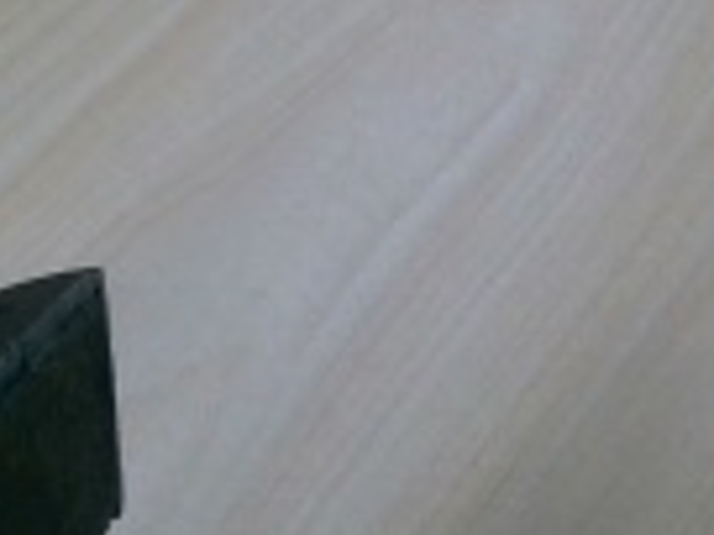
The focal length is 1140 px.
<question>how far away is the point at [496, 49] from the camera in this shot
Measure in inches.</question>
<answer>8.5 inches</answer>
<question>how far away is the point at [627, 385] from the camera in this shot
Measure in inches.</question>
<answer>7.4 inches</answer>
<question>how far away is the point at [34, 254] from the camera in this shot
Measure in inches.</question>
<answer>8.0 inches</answer>
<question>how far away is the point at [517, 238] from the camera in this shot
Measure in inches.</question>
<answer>7.8 inches</answer>
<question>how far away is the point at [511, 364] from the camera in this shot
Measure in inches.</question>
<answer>7.5 inches</answer>
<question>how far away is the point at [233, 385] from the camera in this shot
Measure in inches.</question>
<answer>7.6 inches</answer>
